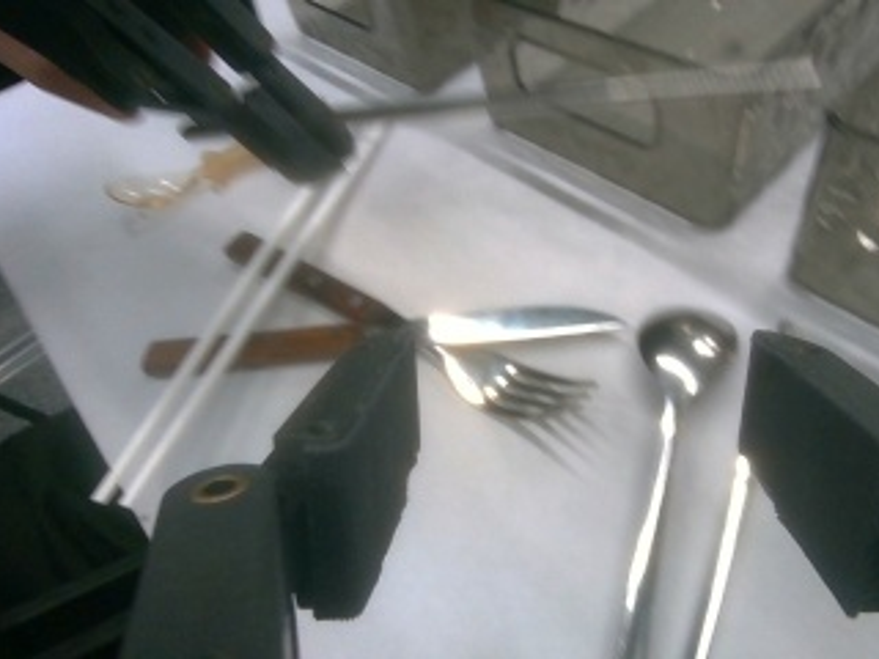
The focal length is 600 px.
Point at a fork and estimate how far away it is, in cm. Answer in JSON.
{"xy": [512, 391], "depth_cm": 22.8}
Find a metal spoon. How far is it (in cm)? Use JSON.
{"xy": [688, 341], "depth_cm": 23.0}
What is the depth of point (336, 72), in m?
0.391
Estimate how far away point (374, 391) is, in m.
0.080
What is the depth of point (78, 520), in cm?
29.8
